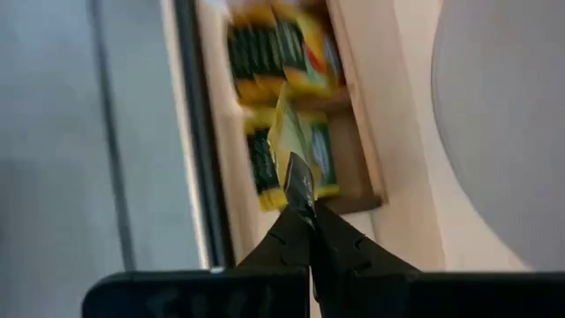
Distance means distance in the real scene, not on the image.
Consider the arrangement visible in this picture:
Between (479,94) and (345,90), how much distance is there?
104mm

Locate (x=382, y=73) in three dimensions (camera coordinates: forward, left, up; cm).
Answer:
(24.1, -8.2, 7.4)

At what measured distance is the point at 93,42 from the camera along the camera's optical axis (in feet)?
5.097

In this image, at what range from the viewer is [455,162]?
22.0 centimetres

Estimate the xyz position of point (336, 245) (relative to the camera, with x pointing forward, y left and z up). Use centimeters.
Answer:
(7.1, -1.3, -2.1)

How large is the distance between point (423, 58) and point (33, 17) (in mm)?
2099

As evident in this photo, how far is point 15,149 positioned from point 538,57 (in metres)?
2.163

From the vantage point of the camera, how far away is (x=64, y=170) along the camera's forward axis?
4.984 ft

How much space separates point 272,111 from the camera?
7.82 inches

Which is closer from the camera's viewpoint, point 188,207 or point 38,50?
point 188,207

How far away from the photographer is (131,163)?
1.448 m

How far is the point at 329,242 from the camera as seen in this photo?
2.91 inches

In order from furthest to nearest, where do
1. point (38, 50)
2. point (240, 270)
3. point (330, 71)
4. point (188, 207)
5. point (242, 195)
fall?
1. point (38, 50)
2. point (188, 207)
3. point (242, 195)
4. point (330, 71)
5. point (240, 270)

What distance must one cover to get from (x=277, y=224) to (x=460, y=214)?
0.638 ft

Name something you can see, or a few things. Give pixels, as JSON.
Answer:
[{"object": "yellow packet", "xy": [284, 146]}]

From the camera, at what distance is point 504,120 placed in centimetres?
21.0

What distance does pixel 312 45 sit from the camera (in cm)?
21.1

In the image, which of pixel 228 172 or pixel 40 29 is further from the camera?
pixel 40 29
